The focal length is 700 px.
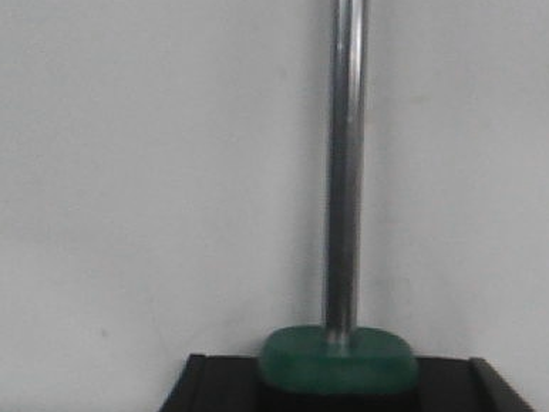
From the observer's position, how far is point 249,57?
0.391ft

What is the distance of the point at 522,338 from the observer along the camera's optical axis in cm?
12.0

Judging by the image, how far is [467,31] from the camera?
0.379 ft

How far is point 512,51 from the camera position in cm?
11.5

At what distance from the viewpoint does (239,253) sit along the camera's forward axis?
12.3 cm

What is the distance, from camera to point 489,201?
0.118 meters

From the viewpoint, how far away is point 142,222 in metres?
0.124

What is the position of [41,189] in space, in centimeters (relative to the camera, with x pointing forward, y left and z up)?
(12.5, 3.9, 0.3)

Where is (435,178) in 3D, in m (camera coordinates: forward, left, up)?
(0.119, -0.027, 0.005)

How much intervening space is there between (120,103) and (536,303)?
79mm

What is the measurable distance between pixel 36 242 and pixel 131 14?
0.042m

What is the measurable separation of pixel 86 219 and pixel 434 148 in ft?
0.199

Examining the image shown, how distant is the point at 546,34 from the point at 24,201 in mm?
92

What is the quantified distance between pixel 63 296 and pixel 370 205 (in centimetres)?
5.5

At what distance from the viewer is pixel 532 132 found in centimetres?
11.6

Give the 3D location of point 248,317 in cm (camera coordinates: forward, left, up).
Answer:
(12.4, 0.5, -2.0)

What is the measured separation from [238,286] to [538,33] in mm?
66

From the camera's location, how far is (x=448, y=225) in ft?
0.391
